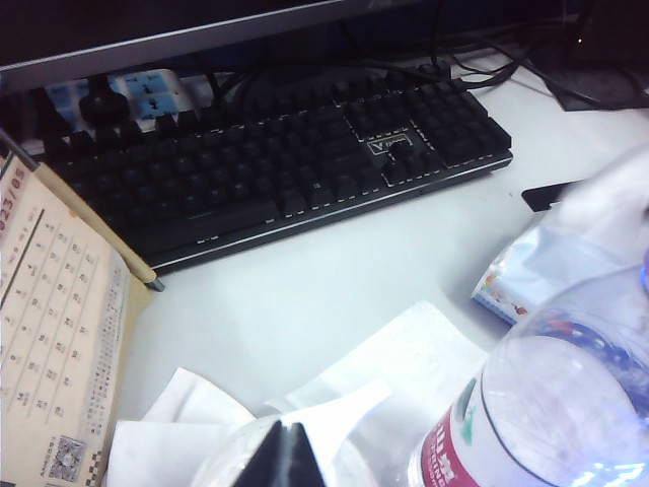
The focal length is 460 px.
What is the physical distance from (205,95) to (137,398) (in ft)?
1.04

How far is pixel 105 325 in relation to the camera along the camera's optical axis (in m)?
0.27

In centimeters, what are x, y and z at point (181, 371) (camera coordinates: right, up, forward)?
(-9.9, -8.3, 30.2)

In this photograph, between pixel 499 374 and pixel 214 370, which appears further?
pixel 214 370

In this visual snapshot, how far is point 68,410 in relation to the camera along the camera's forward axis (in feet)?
0.76

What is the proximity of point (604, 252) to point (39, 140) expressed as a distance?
43.8 centimetres

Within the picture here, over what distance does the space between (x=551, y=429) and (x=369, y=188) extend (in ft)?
0.84

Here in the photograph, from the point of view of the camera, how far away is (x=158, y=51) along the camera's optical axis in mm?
290

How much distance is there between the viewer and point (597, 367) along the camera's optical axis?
14.9cm

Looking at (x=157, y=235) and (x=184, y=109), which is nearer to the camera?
(x=157, y=235)

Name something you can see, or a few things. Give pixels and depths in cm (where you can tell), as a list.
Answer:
- calendar (61,325): 23.7 cm
- black keyboard (285,172): 37.6 cm
- white tissue (350,407)

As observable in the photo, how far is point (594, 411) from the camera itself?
150 millimetres

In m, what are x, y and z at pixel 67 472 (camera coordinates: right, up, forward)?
(-0.128, -0.110, 0.222)

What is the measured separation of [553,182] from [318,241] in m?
0.26

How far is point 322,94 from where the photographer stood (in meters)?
0.43

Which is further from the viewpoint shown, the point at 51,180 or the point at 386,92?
the point at 386,92

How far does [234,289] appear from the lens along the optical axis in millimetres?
348

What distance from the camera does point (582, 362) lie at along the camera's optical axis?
5.97 inches
